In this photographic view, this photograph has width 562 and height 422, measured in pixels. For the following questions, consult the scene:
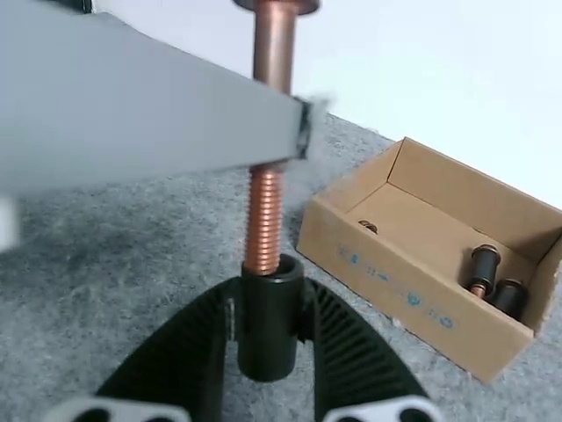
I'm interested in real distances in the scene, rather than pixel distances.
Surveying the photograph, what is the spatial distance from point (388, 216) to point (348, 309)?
247 mm

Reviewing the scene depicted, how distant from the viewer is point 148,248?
27.3cm

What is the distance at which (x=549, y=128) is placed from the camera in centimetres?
38.4

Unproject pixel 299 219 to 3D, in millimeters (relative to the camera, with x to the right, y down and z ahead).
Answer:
(7, 6, 328)

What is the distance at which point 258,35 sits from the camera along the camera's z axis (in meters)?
0.096

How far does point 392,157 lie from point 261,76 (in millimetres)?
285

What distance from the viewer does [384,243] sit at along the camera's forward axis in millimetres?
243

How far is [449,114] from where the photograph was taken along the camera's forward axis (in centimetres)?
42.9

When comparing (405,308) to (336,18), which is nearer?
(405,308)

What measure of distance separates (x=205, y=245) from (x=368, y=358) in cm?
20.9

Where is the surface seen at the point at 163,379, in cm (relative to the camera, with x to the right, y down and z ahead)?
(-2.6, 3.4, 8.0)

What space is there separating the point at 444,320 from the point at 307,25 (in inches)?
14.78

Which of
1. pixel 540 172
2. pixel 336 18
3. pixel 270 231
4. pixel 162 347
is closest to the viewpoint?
pixel 162 347

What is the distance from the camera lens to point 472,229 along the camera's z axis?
356mm

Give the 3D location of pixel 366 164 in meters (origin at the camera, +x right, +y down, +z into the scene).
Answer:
(0.062, -0.038, 0.324)

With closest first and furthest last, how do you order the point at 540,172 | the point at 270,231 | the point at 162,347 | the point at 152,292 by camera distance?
the point at 162,347 → the point at 270,231 → the point at 152,292 → the point at 540,172

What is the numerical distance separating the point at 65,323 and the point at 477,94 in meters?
0.407

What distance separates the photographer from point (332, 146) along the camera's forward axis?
0.442 metres

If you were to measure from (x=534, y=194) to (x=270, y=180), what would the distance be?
40.8cm

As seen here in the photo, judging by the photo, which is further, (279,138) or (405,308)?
(405,308)

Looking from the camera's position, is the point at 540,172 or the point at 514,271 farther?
the point at 540,172

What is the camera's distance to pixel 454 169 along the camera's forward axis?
0.347 m

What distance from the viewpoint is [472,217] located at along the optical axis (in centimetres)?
35.3
